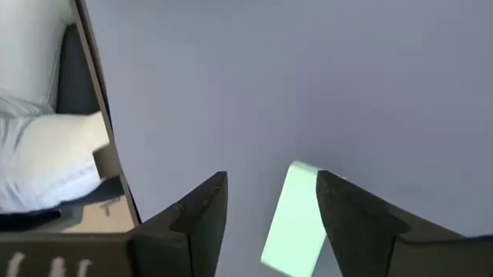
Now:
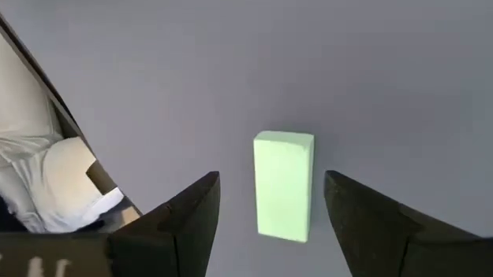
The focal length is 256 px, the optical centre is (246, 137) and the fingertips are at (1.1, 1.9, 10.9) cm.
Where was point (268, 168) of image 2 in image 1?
[292, 197]
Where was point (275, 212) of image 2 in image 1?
[286, 237]
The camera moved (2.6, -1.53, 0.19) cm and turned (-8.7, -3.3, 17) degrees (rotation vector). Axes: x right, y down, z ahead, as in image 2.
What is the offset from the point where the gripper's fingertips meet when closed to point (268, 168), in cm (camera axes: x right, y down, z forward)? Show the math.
Same point in image 1: (292, 197)
Lens distortion: small
Without the rotation = (292, 197) rotated by (8.7, 3.3, -17) degrees = (316, 140)
Parallax in x = 316 - 268 = 48 px
Pixels from centre = 316 - 246 = 70 px
Depth = (focal length * move right - pixels from centre * move ahead) / parallax = (256 * 2.6 - 70 * 0.19) / 48 = (665.6 - 13.3) / 48 = 652.3 / 48 = 13.6 cm
Right of the camera = (x - centre x) * depth / focal length = (268 - 246) * 13.6 / 256 = 1.2 cm
Down from the camera = (y - centre y) * depth / focal length = (168 - 137) * 13.6 / 256 = 1.6 cm
From the fingertips = (right, down, depth) - fingertips = (1.2, 1.6, 13.6) - (1.1, 1.9, 10.9) = (0.1, -0.3, 2.7) cm
Between the fingers? no
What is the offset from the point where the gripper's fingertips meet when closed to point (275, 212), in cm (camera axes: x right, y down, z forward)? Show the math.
Same point in image 1: (286, 237)
Lens distortion: small
Without the rotation = (286, 237) rotated by (8.7, 3.3, -17) degrees = (320, 179)
Parallax in x = 320 - 275 = 45 px
Pixels from centre = 320 - 246 = 74 px
Depth = (focal length * move right - pixels from centre * move ahead) / parallax = (256 * 2.6 - 74 * 0.19) / 45 = (665.6 - 14.06) / 45 = 651.54 / 45 = 14.5 cm
Right of the camera = (x - centre x) * depth / focal length = (275 - 246) * 14.5 / 256 = 1.6 cm
Down from the camera = (y - centre y) * depth / focal length = (212 - 137) * 14.5 / 256 = 4.2 cm
From the fingertips = (right, down, depth) - fingertips = (1.6, 4.2, 14.5) - (1.1, 1.9, 10.9) = (0.5, 2.3, 3.6) cm
Between the fingers? no
